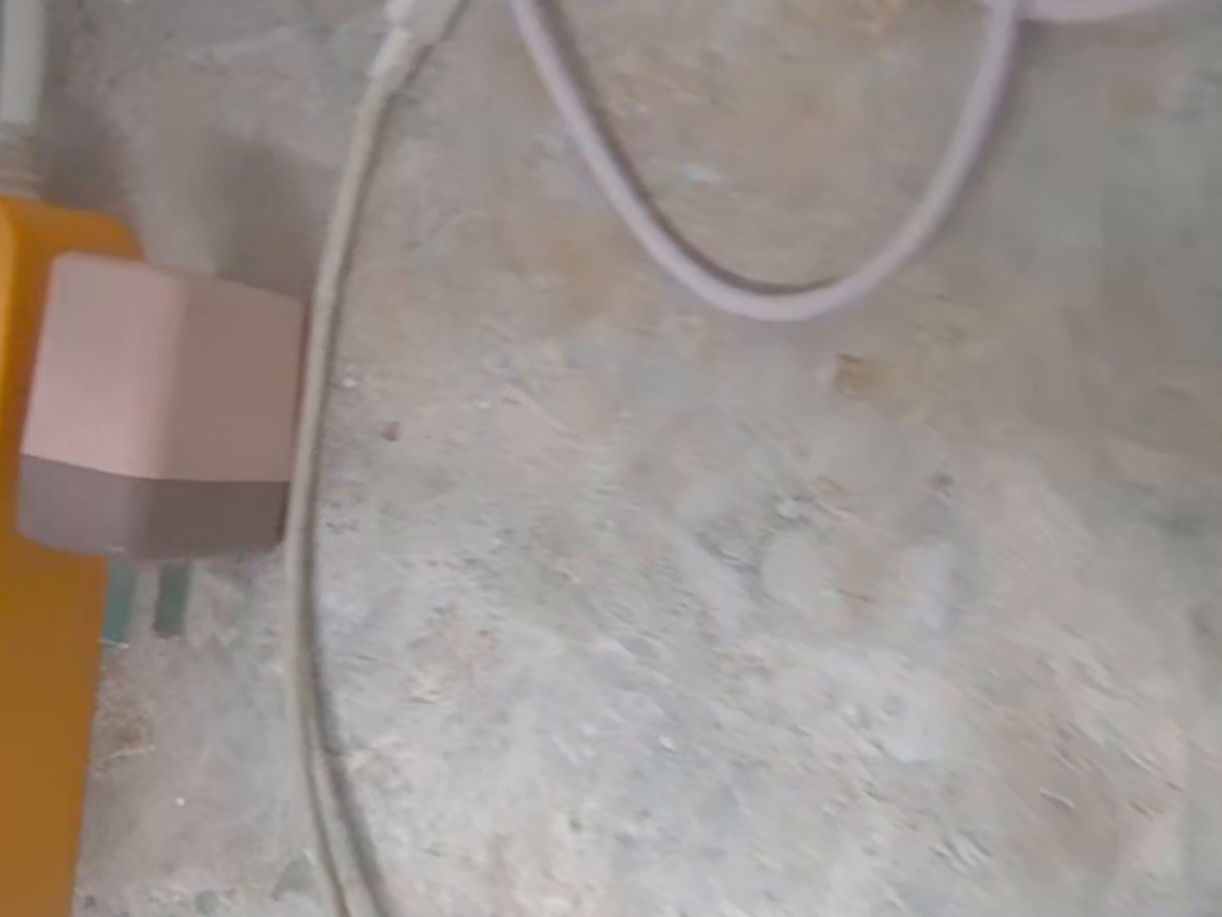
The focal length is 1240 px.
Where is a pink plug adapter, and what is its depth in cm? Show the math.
Location: (161, 428)
Opposite edges: (142, 559), (179, 270)
Span in the image = √((179 - 142)² + (559 - 270)²) = 291 px
True span ≈ 4.7 cm
Distance from the camera = focal length × true span / span in the image = 1240 × 4.7 / 291 = 20.0 cm
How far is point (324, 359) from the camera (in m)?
0.239
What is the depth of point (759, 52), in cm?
21.4
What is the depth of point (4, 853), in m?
0.239
